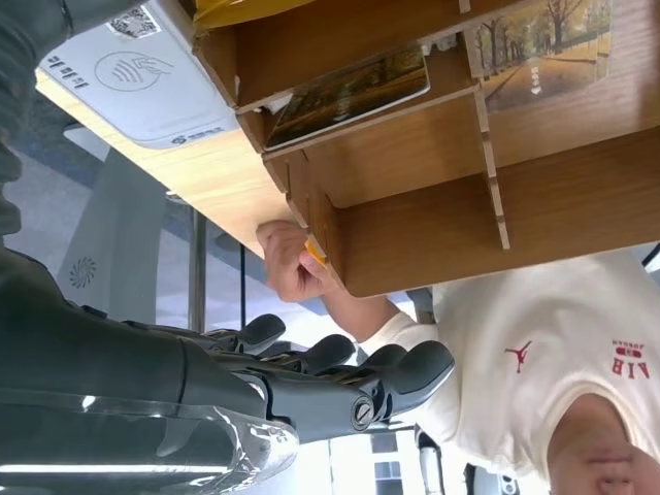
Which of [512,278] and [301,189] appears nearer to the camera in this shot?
[301,189]

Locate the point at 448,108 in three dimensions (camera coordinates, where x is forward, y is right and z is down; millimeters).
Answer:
(238, 62, -74)

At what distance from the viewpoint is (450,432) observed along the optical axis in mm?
821

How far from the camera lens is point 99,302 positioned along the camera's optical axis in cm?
118.3

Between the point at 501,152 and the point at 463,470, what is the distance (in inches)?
74.23

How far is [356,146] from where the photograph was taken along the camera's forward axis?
256 mm

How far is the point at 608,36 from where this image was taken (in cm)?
21.0

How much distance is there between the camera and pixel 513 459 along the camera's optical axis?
793 millimetres

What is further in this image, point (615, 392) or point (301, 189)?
point (615, 392)

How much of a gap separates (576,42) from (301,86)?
0.134 meters

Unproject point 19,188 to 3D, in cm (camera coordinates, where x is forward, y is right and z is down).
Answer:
(163.2, -117.8, -22.5)

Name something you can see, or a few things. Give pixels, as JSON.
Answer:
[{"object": "card reader", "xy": [136, 79]}]

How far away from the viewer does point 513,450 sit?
791 millimetres

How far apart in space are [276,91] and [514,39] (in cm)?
11.5

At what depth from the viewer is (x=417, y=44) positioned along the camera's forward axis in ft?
0.560

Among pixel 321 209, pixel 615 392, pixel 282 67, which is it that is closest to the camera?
pixel 282 67

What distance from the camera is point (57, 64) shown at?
8.69 inches

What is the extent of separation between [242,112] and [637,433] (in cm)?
90.0
